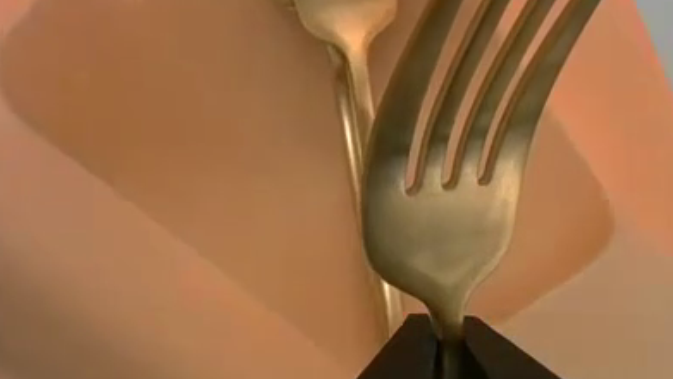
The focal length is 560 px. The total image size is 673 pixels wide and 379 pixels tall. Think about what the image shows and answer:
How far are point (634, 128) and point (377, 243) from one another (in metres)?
0.109

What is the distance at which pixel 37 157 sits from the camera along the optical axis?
0.151 meters

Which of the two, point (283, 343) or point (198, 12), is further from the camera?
point (283, 343)

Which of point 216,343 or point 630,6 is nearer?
point 630,6

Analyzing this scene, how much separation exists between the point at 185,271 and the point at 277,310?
3.1 cm

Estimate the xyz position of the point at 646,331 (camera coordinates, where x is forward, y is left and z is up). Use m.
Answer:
(0.204, -0.122, -0.056)

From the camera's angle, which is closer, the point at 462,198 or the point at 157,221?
the point at 462,198

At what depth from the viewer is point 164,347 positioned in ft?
0.588

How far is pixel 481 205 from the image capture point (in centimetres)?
9.6

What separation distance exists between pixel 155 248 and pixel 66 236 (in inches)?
0.91

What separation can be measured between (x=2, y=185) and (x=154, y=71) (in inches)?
1.98

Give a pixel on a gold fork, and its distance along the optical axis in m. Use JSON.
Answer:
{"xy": [467, 133], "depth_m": 0.094}

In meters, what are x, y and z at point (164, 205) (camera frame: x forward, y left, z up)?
(0.162, 0.048, -0.005)

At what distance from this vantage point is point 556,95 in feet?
0.512

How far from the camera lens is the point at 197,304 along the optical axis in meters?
0.174

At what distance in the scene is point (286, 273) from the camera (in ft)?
0.570

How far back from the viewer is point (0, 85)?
14.2 centimetres

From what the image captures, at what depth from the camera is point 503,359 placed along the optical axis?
0.080m
